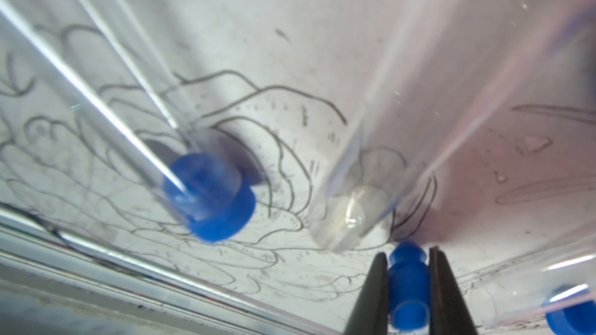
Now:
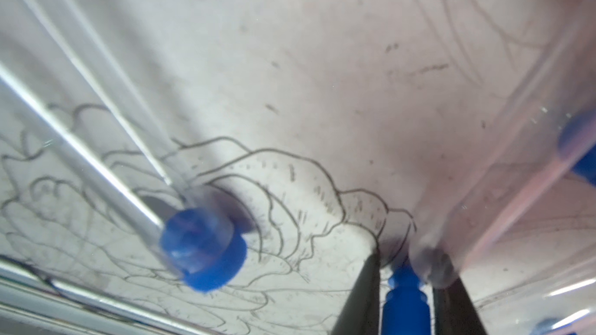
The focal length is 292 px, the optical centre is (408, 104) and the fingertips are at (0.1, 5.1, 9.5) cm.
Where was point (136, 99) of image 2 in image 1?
[130, 20]
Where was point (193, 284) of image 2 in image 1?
[200, 236]
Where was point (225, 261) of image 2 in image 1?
[232, 211]
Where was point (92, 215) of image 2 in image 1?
[93, 162]
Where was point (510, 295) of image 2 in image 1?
[529, 260]
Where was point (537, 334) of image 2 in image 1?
[552, 301]
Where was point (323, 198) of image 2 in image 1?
[338, 146]
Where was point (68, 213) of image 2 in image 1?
[67, 159]
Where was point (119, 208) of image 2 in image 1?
[121, 153]
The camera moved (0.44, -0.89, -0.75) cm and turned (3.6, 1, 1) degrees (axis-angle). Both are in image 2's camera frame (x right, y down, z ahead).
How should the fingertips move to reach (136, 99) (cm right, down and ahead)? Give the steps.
Match in image 1: (130, 20)
Lens distortion: small, but non-square pixels can throw off triangulation
Depth by eye ≈ 6.0 cm
Right of the camera = (x − centre x) × depth ÷ focal length = (136 − 408) × 6.0 ÷ 292 = -5.6 cm
Down from the camera = (y − centre y) × depth ÷ focal length = (99 − 104) × 6.0 ÷ 292 = -0.1 cm
From the fingertips = (right, down, depth) − fingertips = (-5.6, -0.1, 6.0) − (0.1, 5.1, 9.5) = (-5.7, -5.2, -3.5) cm
Between the fingers? no
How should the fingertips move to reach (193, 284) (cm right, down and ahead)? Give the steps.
Match in image 1: (200, 236)
Lens distortion: small, but non-square pixels can throw off triangulation
Depth by eye ≈ 7.7 cm
Right of the camera ≈ -5.7 cm
Down from the camera ≈ 4.4 cm
From the fingertips = (right, down, depth) − fingertips = (-5.7, 4.4, 7.7) − (0.1, 5.1, 9.5) = (-5.8, -0.7, -1.8) cm
Between the fingers? no
